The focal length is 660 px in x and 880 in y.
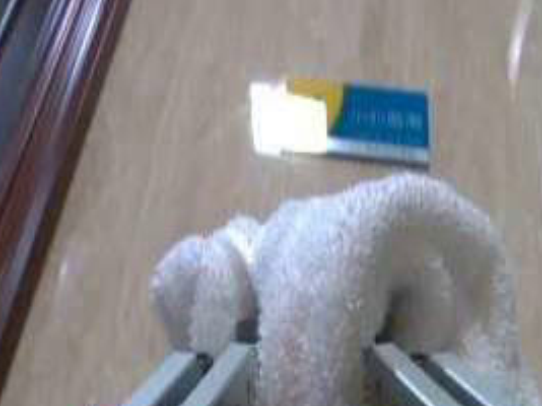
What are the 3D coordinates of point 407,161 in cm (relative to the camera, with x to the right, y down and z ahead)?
(11.1, -2.7, 53.9)

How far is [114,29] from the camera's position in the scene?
594 millimetres

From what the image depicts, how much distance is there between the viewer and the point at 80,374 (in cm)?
46.5

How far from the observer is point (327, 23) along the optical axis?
0.61m

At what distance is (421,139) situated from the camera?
1.803 feet

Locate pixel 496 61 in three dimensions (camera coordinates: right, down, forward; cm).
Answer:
(20.4, -9.7, 59.5)

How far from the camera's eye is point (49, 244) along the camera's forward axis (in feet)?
1.67

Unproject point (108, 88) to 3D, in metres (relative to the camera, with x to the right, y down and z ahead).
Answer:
(-0.141, -0.076, 0.575)

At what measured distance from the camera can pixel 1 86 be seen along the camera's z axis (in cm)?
73.4

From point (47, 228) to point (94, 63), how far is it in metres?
0.12

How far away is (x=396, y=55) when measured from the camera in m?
0.60

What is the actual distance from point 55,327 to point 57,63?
0.587 feet

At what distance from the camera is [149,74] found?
0.58 meters

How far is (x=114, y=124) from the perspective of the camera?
1.828 feet
